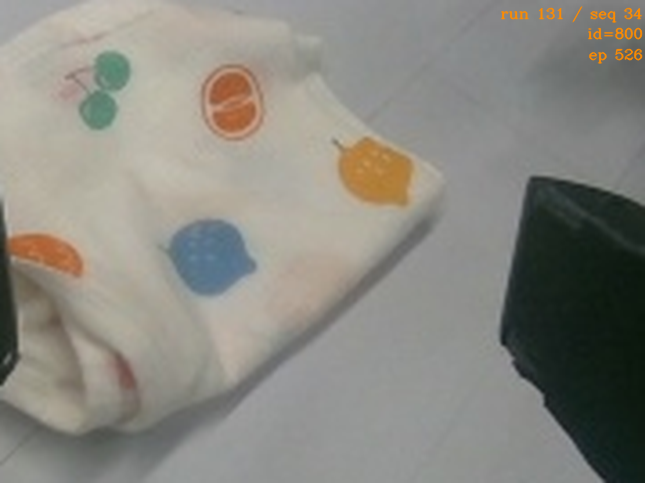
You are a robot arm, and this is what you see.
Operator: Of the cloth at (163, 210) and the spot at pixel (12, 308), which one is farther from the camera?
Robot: the cloth at (163, 210)
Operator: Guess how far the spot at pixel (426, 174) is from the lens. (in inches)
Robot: 11.2 in
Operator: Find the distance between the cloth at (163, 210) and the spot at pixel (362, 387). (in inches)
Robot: 3.3 in
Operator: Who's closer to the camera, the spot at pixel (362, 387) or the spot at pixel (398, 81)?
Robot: the spot at pixel (362, 387)
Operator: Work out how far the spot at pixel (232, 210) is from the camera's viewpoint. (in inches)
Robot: 10.1 in
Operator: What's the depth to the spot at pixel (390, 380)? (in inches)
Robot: 10.0 in
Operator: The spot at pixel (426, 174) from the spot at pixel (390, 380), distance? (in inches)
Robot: 3.0 in
